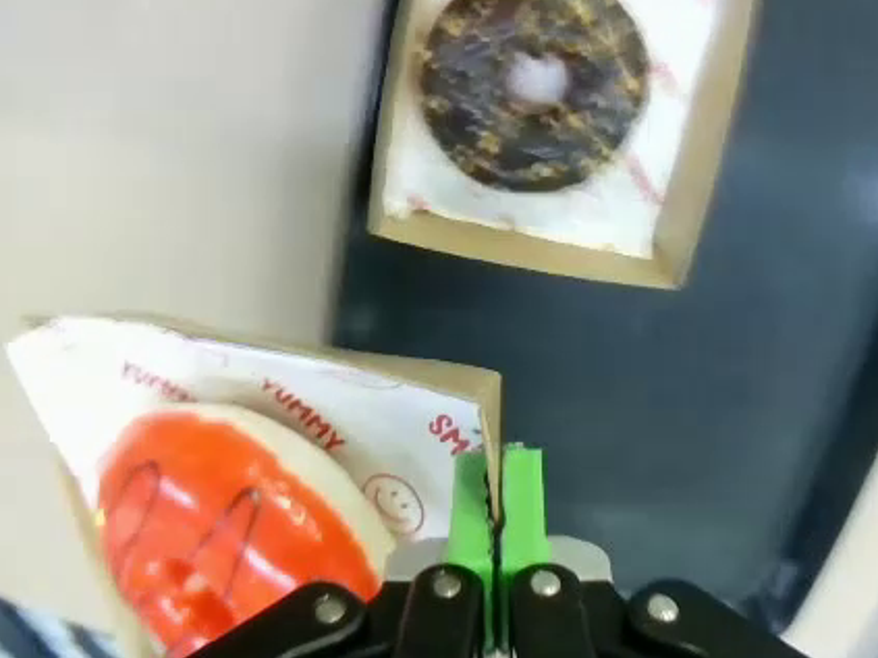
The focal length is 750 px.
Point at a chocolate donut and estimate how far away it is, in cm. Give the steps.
Location: (534, 75)
Endpoints: (420, 79), (646, 79)
Apparent span = 646 - 420 = 226 px
Physical span ≈ 8.8 cm
Depth = focal length · physical span / apparent span = 750 · 8.8 / 226 = 29.2 cm
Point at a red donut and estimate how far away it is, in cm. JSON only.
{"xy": [225, 515], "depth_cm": 14.1}
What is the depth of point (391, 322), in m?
0.352
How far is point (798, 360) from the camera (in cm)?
36.1
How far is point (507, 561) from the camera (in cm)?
10.9
